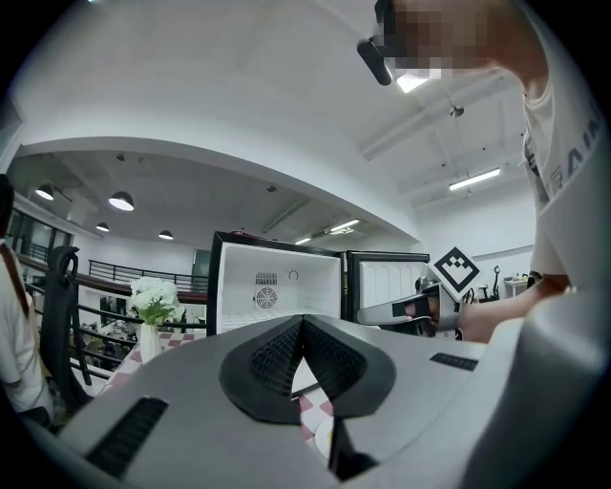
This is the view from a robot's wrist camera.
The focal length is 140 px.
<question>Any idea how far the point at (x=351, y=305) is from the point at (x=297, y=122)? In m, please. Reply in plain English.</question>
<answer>Between the point at (x=351, y=305) and the point at (x=297, y=122), the distance is 2.322 metres.</answer>
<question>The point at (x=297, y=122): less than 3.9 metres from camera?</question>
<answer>Yes.</answer>
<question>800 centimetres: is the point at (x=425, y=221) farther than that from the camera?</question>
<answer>No.</answer>
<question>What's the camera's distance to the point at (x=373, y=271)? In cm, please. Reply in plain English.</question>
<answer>The distance between the lens and the point at (x=373, y=271) is 47.0 centimetres.</answer>
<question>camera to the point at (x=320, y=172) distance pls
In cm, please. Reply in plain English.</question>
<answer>Relative to the camera, the point at (x=320, y=172) sits at a depth of 174.1 centimetres.</answer>
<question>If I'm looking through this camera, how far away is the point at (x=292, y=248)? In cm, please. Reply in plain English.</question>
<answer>Measured from the camera, the point at (x=292, y=248) is 39.6 centimetres away.</answer>
